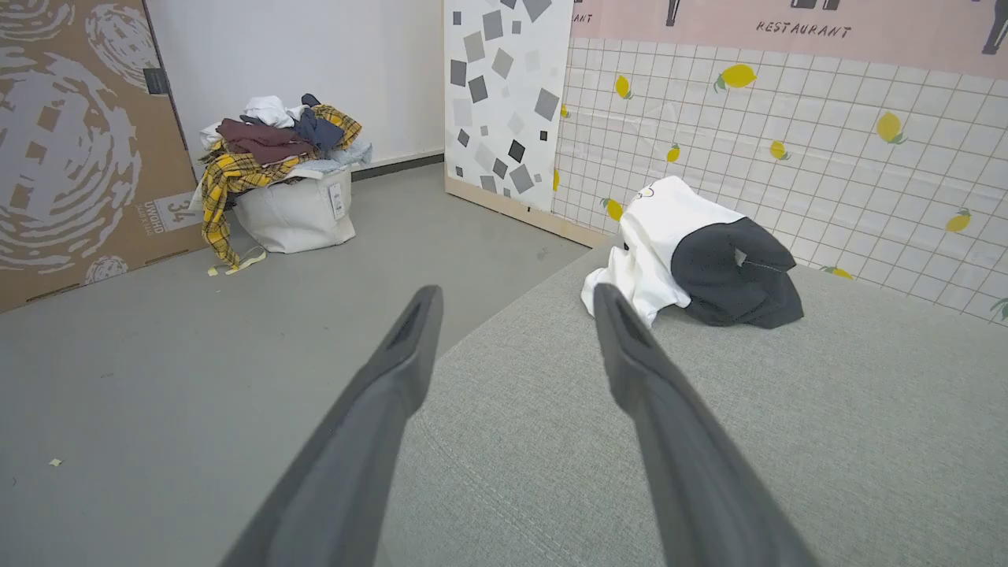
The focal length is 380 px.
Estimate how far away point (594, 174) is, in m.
1.18
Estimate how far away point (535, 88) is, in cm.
120.8
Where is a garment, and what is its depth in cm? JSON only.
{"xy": [680, 266], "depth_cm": 35.1}
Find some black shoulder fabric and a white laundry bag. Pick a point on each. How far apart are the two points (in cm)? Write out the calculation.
Black shoulder fabric: at (740, 294), depth ≈ 35.3 cm
White laundry bag: at (292, 215), depth ≈ 114.0 cm
Difference across the image ≈ 86.9 cm
Depth difference = 114.0 − 35.3 = 78.7 cm
Distance = √(difference across the image² + depth difference²) = √(86.9² + 78.7²) = 117.2 cm
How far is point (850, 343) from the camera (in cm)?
34.5
